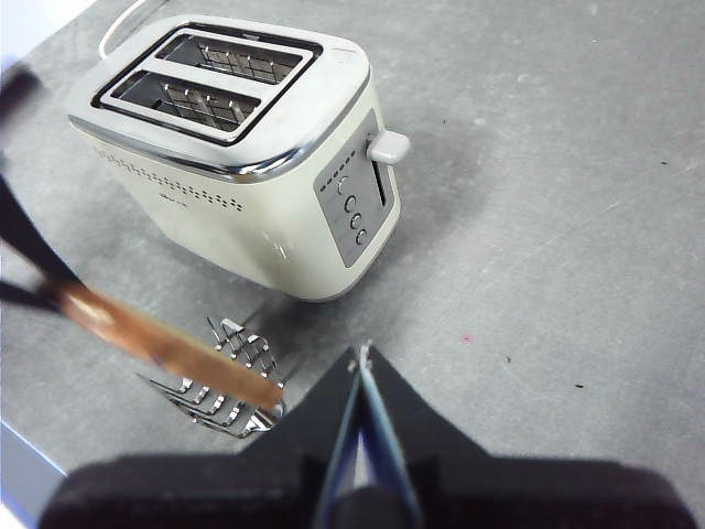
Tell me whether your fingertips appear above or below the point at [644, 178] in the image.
Below
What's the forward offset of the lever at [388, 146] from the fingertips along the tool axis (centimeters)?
26.6 centimeters
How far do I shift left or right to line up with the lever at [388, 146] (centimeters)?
1.9 centimeters to the right
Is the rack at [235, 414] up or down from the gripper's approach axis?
Down
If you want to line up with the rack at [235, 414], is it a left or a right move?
Left
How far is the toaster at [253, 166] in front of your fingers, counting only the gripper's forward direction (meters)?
0.212 meters
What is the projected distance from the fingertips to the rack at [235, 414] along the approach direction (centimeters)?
23.4 centimeters
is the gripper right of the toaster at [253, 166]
Yes
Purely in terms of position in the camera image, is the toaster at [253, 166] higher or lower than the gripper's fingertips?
Higher
